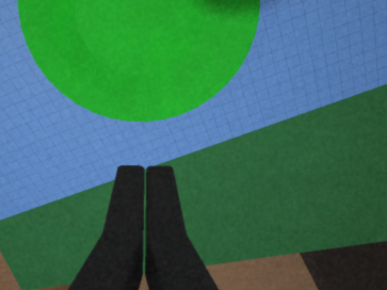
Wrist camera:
Operator: Going by the picture from the wrist, should the gripper shift up or shift down to point at the plate @ (139, 3)? Reply in plain English.
Robot: Pointing the TCP at the plate @ (139, 3) means moving it in the image up.
Operator: Advance the TCP 50 centimeters along its approach direction: would it remain short of the plate @ (139, 3)? Reply YES or NO.
Robot: NO.
